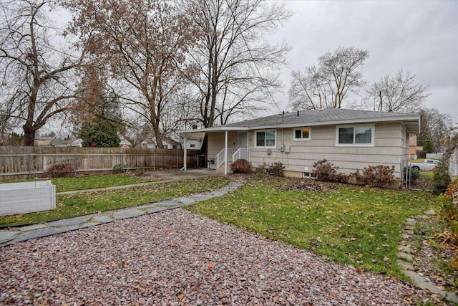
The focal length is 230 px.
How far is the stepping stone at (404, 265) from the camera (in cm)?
314.8
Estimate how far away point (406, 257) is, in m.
3.406
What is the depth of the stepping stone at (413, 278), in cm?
287.7
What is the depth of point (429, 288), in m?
2.654
